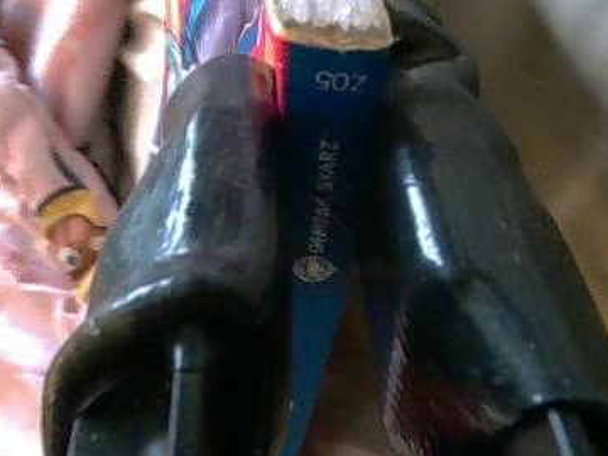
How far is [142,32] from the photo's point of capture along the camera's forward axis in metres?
0.33

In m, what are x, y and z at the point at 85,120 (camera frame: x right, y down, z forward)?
(-0.117, -0.057, 0.354)

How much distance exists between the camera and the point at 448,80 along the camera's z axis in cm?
7.6

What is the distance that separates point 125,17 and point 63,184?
0.318 ft

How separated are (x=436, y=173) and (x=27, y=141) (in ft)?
1.09

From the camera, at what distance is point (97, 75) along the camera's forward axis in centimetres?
34.2

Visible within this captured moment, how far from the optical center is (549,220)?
64 mm

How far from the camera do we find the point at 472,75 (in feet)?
0.26

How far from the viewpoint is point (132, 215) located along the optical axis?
0.212 feet

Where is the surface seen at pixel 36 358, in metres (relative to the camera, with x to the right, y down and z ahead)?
(-0.140, 0.068, 0.359)

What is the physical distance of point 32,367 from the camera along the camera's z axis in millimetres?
358

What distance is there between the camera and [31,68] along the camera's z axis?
0.35 m

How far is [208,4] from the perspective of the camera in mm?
148

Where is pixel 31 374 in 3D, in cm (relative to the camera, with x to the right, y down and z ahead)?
(-14.2, 7.5, 35.7)
